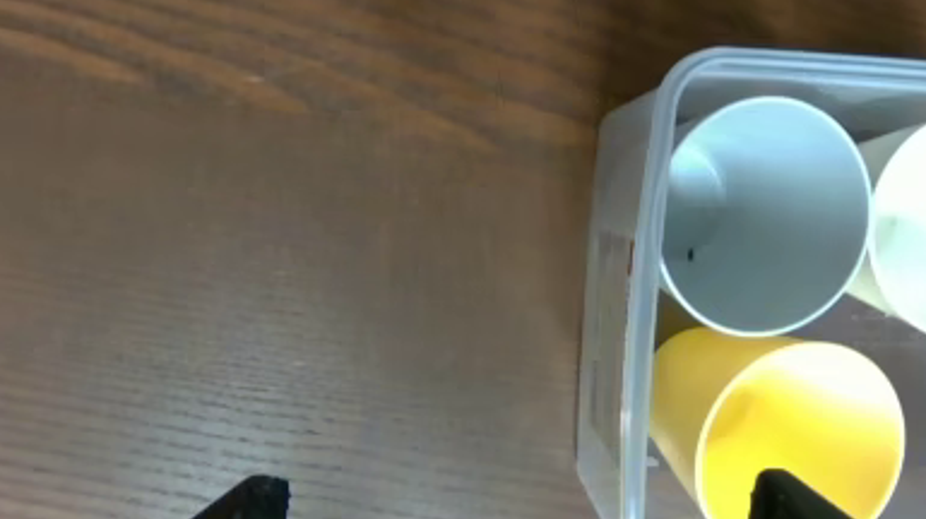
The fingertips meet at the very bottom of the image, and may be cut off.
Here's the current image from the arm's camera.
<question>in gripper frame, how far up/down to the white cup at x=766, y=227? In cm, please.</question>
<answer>down: 6 cm</answer>
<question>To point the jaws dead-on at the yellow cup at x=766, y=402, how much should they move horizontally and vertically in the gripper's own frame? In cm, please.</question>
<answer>right: 11 cm, down: 13 cm</answer>
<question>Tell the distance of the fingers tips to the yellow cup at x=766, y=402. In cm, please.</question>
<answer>around 24 cm</answer>
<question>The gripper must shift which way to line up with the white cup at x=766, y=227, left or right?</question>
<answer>right</answer>
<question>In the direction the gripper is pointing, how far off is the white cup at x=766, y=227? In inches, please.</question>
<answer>around 8 in</answer>
